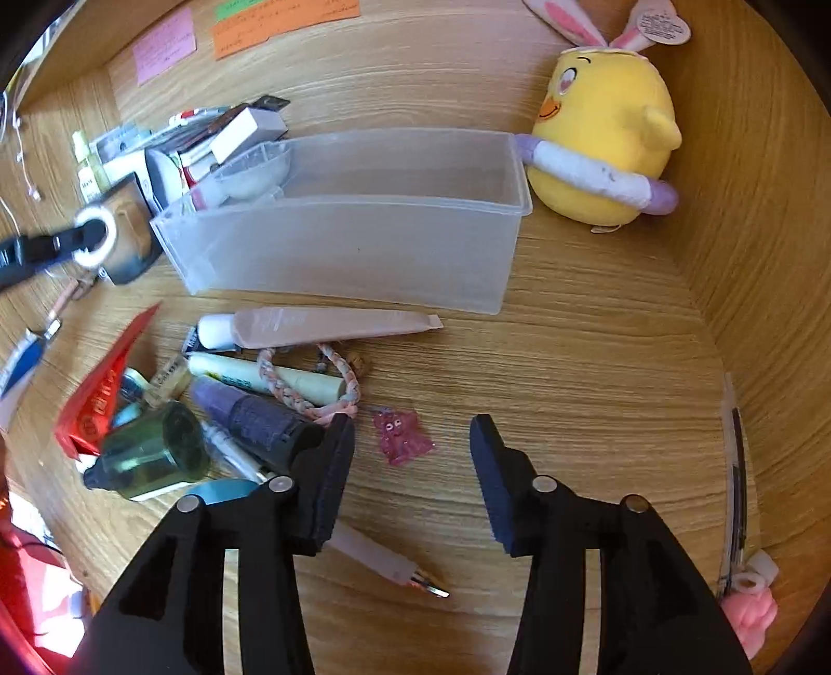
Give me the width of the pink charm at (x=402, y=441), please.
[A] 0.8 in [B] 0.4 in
[A]
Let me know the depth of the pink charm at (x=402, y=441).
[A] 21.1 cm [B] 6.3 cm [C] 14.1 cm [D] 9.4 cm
[C]
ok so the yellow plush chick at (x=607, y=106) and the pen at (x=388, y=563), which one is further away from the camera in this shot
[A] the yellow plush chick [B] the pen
[A]
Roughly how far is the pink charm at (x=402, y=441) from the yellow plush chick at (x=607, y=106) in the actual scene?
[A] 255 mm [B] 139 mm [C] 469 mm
[A]
